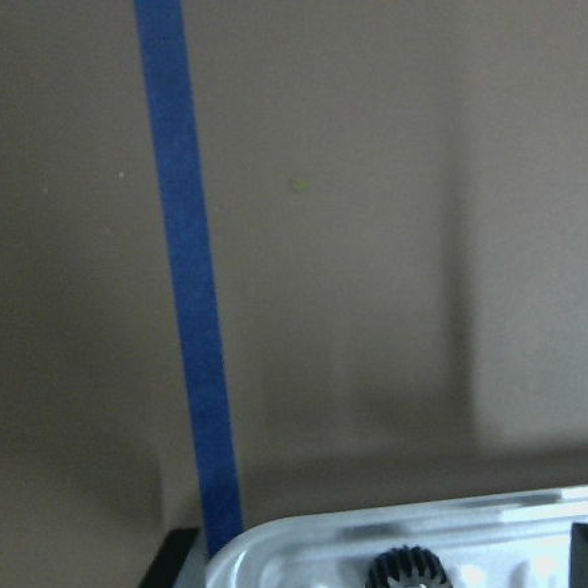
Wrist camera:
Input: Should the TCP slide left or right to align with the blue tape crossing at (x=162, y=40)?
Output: left
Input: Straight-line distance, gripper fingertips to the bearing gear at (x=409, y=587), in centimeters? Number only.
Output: 1.3
